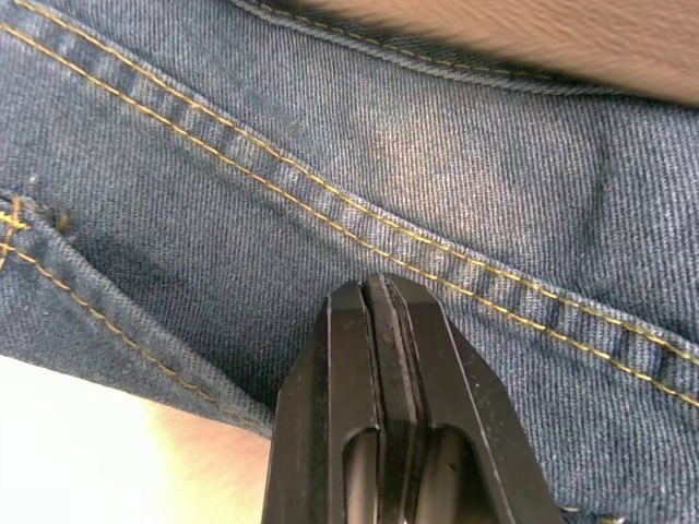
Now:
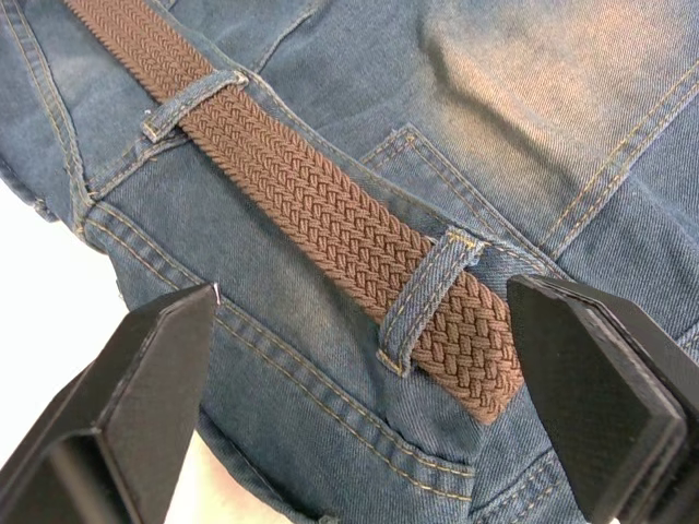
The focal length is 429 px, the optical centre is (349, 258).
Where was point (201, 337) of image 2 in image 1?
on the gripper
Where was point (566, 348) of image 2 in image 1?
on the gripper
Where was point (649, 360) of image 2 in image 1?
on the gripper
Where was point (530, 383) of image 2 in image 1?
on the gripper
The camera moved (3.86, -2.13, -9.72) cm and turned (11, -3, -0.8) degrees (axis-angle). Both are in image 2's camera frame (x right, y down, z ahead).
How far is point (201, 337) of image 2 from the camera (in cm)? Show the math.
Match in image 1: it moves with the camera, so can't triangulate
Depth ≈ 8.9 cm
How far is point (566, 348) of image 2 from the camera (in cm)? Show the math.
Match in image 1: it moves with the camera, so can't triangulate
Depth ≈ 7.5 cm
